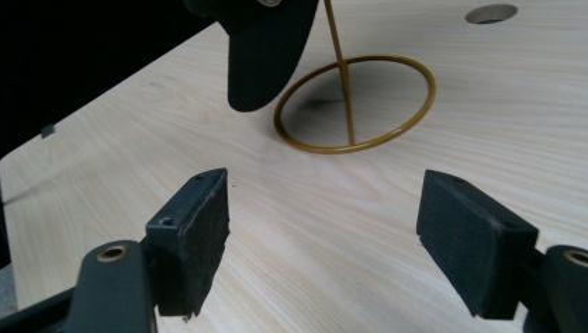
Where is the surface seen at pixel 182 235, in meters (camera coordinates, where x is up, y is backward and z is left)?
(-0.015, -0.066, 0.024)

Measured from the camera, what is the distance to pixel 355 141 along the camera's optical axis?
26.1 centimetres

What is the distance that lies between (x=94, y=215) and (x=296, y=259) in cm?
23.3

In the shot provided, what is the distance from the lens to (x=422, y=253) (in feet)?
0.579

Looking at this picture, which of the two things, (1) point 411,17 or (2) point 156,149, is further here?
(1) point 411,17

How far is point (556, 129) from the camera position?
20.5cm

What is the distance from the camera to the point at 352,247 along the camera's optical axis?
19.3cm

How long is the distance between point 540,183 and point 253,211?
192 mm

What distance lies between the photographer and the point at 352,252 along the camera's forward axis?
0.627ft

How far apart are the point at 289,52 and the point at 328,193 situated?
10.5cm

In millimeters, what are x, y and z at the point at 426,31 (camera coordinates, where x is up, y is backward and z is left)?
(158, -356, -156)

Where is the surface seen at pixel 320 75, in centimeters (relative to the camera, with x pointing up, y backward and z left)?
(10.9, -36.3, -3.1)

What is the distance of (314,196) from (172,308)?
17.0 cm

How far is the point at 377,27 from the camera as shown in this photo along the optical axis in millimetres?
405

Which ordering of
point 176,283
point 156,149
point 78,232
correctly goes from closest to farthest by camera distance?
point 176,283 < point 78,232 < point 156,149

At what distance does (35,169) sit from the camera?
0.443m

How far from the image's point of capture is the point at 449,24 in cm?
35.0

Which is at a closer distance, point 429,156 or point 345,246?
point 345,246

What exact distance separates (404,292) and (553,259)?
0.115 m

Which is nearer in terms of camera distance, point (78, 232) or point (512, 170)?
point (512, 170)

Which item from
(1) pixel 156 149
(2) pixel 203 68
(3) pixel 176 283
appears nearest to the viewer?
(3) pixel 176 283

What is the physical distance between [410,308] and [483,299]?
99 mm

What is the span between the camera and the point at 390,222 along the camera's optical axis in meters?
0.197
